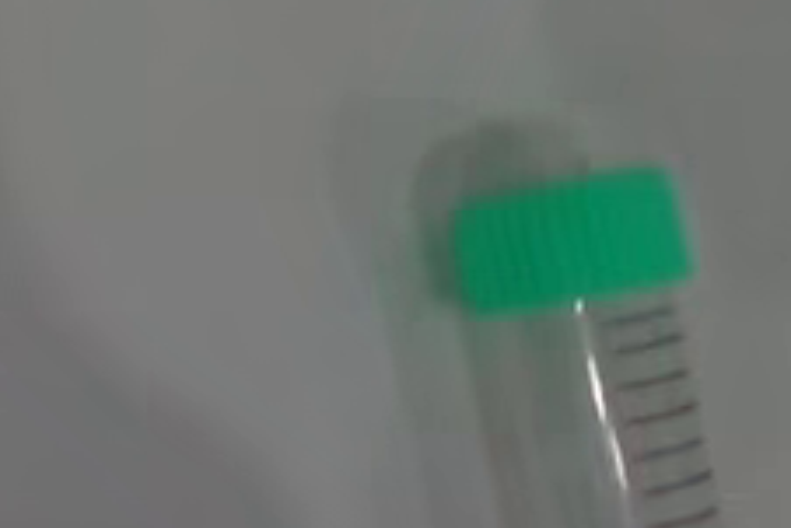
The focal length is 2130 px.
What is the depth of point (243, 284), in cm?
20.0
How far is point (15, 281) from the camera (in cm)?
19.2
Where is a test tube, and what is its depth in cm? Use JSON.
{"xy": [561, 270], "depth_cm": 19.1}
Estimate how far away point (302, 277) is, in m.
0.203
